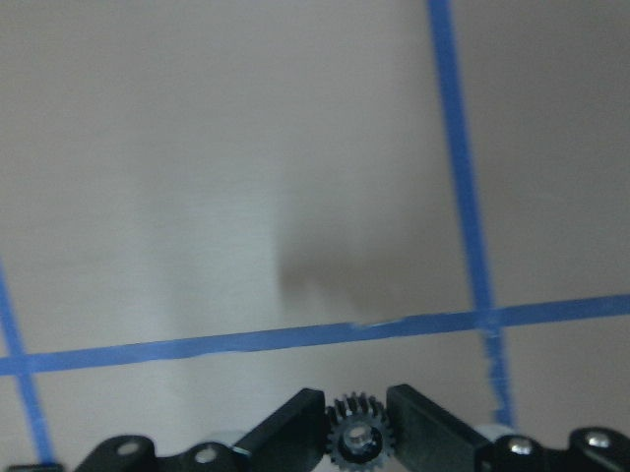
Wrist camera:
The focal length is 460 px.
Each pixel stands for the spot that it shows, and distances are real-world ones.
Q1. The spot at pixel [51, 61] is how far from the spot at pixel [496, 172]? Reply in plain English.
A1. The segment joining the spot at pixel [496, 172] and the spot at pixel [51, 61] has a length of 8.4 inches.

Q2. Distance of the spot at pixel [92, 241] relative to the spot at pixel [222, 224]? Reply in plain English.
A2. Measured point to point, the spot at pixel [222, 224] and the spot at pixel [92, 241] are 2.6 inches apart.

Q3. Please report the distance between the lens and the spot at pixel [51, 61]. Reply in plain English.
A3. Relative to the camera, the spot at pixel [51, 61] sits at a depth of 8.4 inches.

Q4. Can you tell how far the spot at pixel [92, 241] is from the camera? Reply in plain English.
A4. Measured from the camera, the spot at pixel [92, 241] is 8.9 inches away.

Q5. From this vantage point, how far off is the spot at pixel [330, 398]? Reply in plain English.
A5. Measured from the camera, the spot at pixel [330, 398] is 9.0 inches away.

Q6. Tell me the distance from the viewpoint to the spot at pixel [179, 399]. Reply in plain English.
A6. From the viewpoint of this photo, the spot at pixel [179, 399] is 9.2 inches away.

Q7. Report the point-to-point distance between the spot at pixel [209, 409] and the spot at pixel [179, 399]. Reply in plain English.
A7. In the real scene, the spot at pixel [209, 409] and the spot at pixel [179, 399] are separated by 0.6 inches, point to point.

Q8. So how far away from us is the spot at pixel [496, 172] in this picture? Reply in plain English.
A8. The spot at pixel [496, 172] has a depth from the camera of 8.2 inches.

